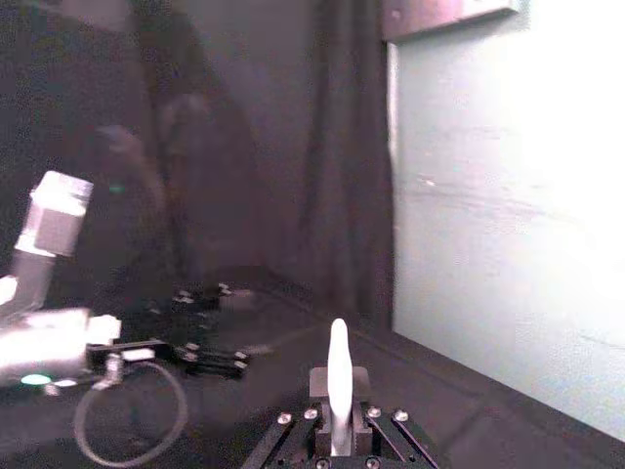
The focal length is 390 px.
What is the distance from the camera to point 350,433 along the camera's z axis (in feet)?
0.448

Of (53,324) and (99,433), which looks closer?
(53,324)

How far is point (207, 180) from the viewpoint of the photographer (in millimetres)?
789

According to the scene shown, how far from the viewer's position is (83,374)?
1.072 feet

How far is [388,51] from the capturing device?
82.6 cm

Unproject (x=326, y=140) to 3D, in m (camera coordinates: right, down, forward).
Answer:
(0.033, -0.210, 0.848)

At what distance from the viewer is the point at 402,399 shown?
0.427 meters

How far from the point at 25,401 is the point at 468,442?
485mm

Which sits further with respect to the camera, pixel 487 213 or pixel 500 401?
pixel 487 213

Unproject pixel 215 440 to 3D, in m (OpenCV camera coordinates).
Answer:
(-0.095, 0.202, 0.376)

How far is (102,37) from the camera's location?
0.632 meters

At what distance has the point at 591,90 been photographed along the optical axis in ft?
1.887

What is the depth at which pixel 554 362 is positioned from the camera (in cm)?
68.7

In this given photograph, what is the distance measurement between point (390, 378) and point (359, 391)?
0.349m

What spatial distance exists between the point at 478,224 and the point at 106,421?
0.685 m

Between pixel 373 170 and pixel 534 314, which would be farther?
pixel 373 170

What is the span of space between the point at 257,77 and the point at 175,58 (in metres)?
0.158
